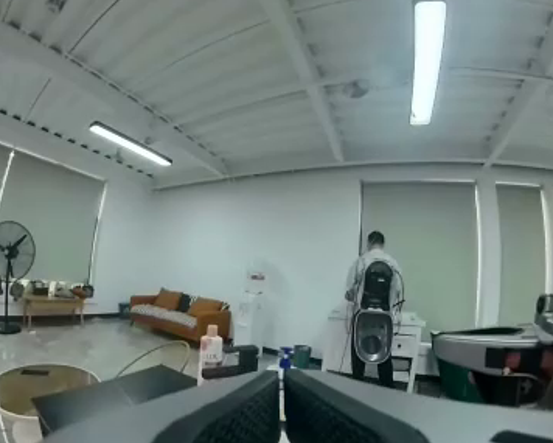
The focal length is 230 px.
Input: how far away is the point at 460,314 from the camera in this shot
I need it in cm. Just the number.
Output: 227.5
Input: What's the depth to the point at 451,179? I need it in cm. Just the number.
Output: 261.1
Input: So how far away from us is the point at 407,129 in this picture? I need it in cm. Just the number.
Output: 240.5
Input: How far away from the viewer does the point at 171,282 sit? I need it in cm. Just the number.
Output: 384.4
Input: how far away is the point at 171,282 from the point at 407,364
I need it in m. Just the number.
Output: 3.749
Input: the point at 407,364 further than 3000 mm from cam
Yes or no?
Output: No
